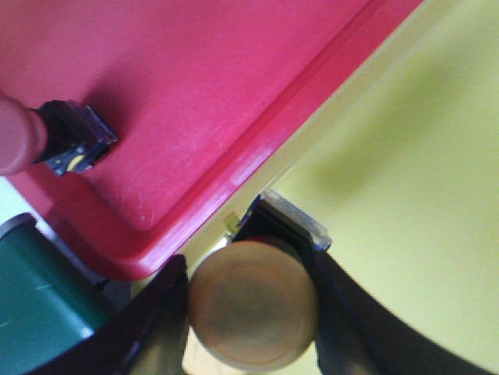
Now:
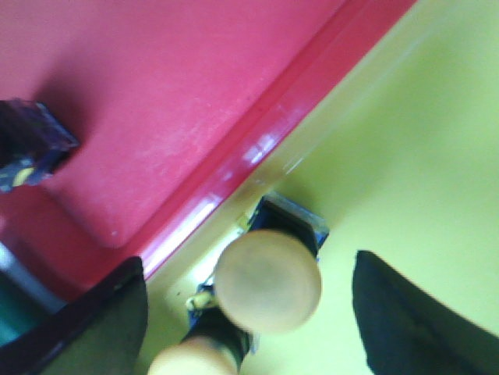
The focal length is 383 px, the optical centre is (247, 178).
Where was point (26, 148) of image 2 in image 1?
[80, 139]
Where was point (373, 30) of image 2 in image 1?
[366, 46]
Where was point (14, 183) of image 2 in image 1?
[67, 168]
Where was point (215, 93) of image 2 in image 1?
[236, 98]
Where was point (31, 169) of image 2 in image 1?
[82, 157]
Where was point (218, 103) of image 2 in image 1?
[238, 107]
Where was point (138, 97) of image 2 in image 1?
[171, 101]
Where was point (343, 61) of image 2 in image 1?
[342, 70]
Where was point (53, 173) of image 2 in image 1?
[94, 164]
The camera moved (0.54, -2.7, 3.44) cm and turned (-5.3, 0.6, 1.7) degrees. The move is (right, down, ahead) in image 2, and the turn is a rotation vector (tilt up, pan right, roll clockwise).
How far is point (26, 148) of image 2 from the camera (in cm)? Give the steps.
In image 1: (80, 139)
Lens distortion: small
With the camera's turn undone = (80, 139) rotated by (5.3, -0.6, -1.7) degrees = (71, 108)
Parallax in x = 71 - 26 = 45 px
Pixels from centre = 71 - 247 = -176 px
Depth = (focal length * move right - pixels from centre * move ahead) / parallax = (383 * 0.54 - (-176) * 3.44) / 45 = (206.82 - (-605.44)) / 45 = 812.26 / 45 = 18.1 cm
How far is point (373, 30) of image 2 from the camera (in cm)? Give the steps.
In image 1: (366, 46)
Lens distortion: small
With the camera's turn undone = (366, 46) rotated by (5.3, -0.6, -1.7) degrees = (361, 2)
Parallax in y = 2 - 30 = -28 px
Pixels from centre = 2 - 178 = -176 px
Depth = (focal length * move down - pixels from centre * move ahead) / parallax = (383 * (-2.7) - (-176) * 3.44) / (-28) = (-1034.1 - (-605.44)) / (-28) = -428.66 / (-28) = 15.3 cm
